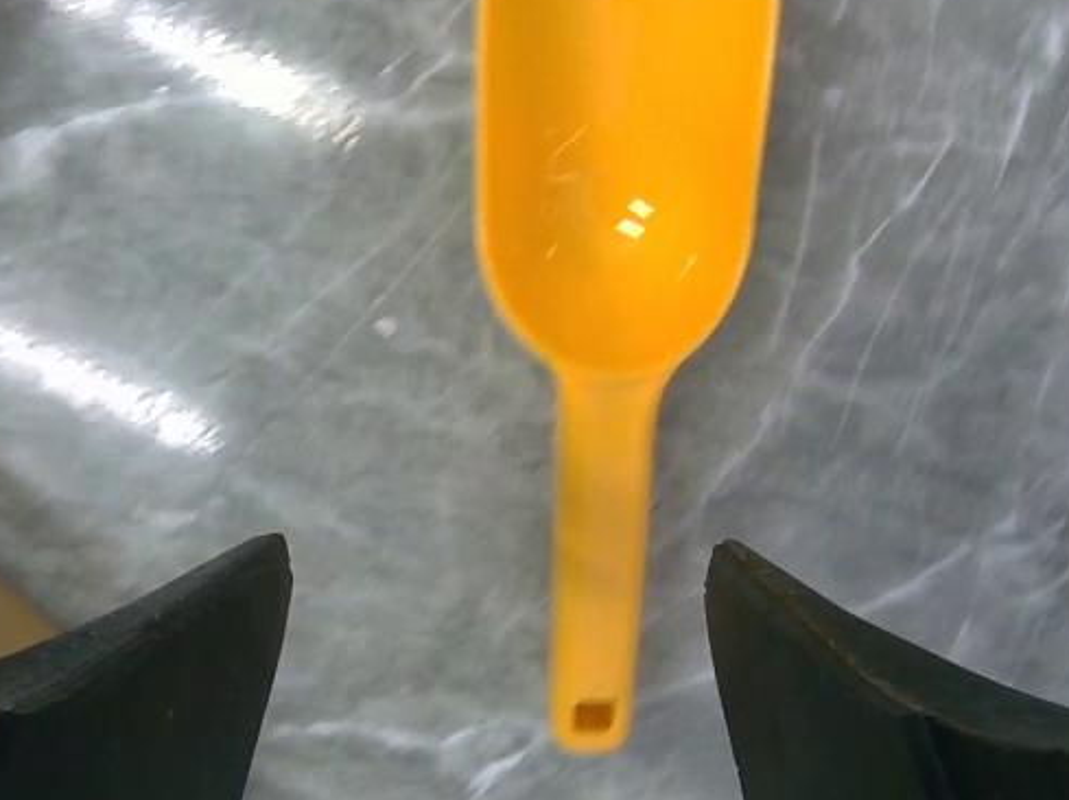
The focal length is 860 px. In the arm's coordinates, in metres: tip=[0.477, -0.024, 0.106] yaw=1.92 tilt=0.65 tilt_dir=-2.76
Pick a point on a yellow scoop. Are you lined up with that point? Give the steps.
Yellow scoop: pixel (624, 53)
Going straight down, the gripper lands at: (514, 446)
Offset right in the picture ≈ 0.025 m
Offset up in the picture ≈ 0.093 m
Picture right, in the arm's axes = (cos(yaw), sin(yaw)) = (cos(1.92), sin(1.92)) = (-0.342, 0.940)
Picture up, in the arm's axes = (-sin(yaw), cos(yaw)) = (-0.940, -0.342)
Move = offset right × picture right + offset up × picture up = 0.025 × (-0.342, 0.940) + 0.093 × (-0.940, -0.342) = (-0.096, -0.008) m
Target = tip + move = (0.477, -0.024) + (-0.096, -0.008) = (0.381, -0.032) m
Length of the move = √((-0.096)² + (-0.008)²) = 0.096 m
Lined up (within 0.02 m)? 0.096 ≥ 0.02, so no
